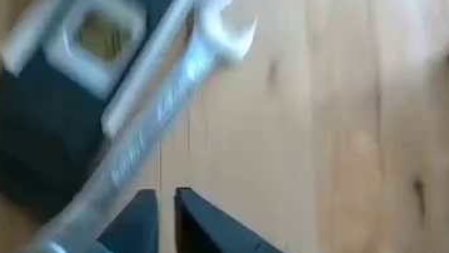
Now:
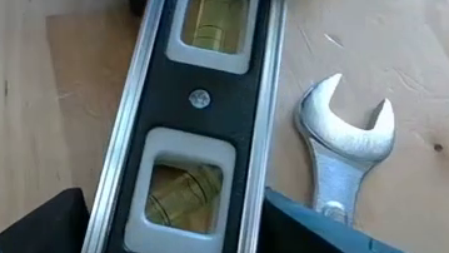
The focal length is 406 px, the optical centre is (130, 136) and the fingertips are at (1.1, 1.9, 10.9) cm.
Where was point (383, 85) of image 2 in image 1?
[257, 17]
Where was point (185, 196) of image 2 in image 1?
[101, 43]
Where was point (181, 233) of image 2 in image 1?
[86, 67]
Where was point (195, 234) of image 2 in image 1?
[95, 70]
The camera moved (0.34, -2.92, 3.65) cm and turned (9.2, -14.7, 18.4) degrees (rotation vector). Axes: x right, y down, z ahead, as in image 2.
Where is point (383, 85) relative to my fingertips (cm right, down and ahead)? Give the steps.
Match in image 1: (257, 17)
Lens distortion: small
With the camera's turn undone = (257, 17) rotated by (-9.2, 14.7, -18.4) degrees = (335, 23)
Shift in y = 23 − 85 = -62 px
Pixels from centre = 23 − 136 = -113 px
Depth = (focal length × move down − pixels from centre × move ahead) / shift = (406 × (-2.92) − (-113) × 3.65) / (-62) = (-1185.52 − (-412.45)) / (-62) = -773.07 / (-62) = 12.5 cm
Right of the camera = (x − centre x) × depth / focal length = (383 − 130) × 12.5 / 406 = 7.8 cm
Down from the camera = (y − centre y) × depth / focal length = (85 − 136) × 12.5 / 406 = -1.6 cm
Offset = (right, down, depth) − fingertips = (7.8, -1.6, 12.5) − (1.1, 1.9, 10.9) = (6.7, -3.5, 1.6) cm
Is that point where the fingertips would close? no
